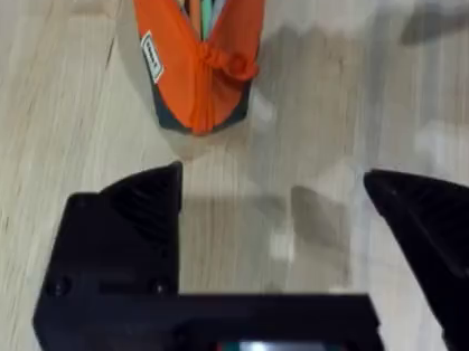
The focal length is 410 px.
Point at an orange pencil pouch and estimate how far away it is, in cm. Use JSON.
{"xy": [202, 69], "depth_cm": 28.2}
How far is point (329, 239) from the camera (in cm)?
33.8
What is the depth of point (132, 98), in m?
0.369
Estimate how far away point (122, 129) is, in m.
0.363
